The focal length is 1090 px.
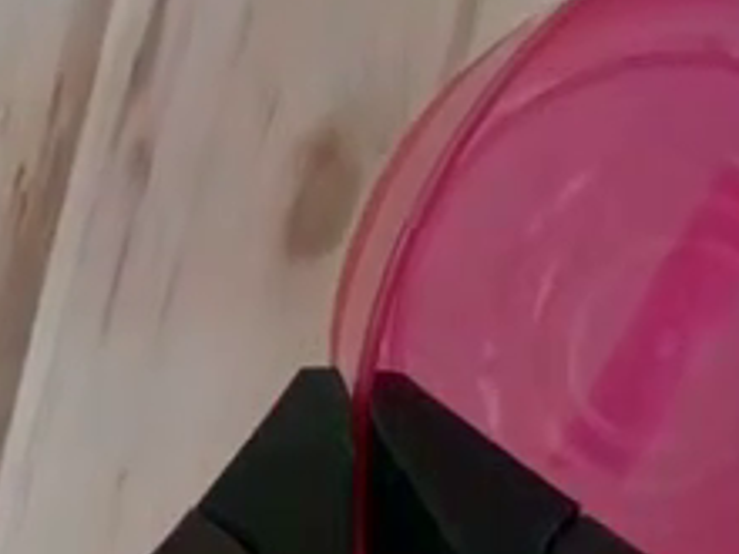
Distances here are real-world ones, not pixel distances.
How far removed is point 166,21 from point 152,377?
0.089 m

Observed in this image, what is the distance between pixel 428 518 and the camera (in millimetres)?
76

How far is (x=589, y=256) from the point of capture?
14.3 cm

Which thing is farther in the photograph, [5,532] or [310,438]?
[5,532]

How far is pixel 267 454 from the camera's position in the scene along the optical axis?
0.084m

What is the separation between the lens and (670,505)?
14.9 centimetres

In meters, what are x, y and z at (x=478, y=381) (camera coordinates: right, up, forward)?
(0.013, -0.013, 0.138)

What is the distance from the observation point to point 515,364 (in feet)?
0.461

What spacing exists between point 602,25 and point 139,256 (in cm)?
16.0

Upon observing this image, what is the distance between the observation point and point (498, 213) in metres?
0.137

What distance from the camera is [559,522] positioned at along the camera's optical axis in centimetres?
7.5

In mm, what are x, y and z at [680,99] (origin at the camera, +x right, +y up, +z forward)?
(39, 23, 142)

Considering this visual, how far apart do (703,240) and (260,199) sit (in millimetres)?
150

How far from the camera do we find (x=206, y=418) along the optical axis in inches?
11.00

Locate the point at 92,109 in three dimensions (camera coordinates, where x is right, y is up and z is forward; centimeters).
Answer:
(-6.8, 4.1, 25.8)

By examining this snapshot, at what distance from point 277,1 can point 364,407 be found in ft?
0.644

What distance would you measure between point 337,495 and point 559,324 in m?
0.070

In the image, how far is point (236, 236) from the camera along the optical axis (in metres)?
0.277
